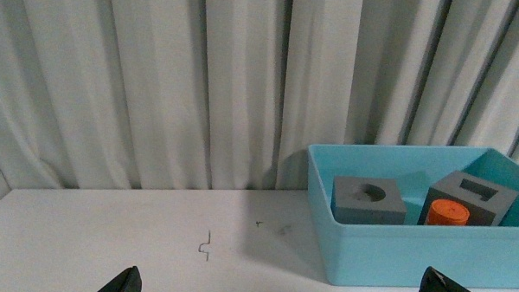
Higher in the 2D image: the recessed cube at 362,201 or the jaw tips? The recessed cube at 362,201.
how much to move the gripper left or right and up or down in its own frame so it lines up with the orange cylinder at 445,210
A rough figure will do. Right: 26cm and down: 17cm.
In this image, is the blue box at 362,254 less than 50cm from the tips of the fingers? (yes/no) Yes.
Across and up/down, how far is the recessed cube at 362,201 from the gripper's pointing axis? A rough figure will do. Right: 16cm and down: 17cm.
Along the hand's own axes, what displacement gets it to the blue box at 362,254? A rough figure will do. Right: 14cm, down: 20cm and forward: 25cm.
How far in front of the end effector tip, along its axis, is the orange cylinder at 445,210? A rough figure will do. Around 31cm.
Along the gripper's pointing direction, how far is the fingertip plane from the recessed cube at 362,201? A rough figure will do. Around 33cm.
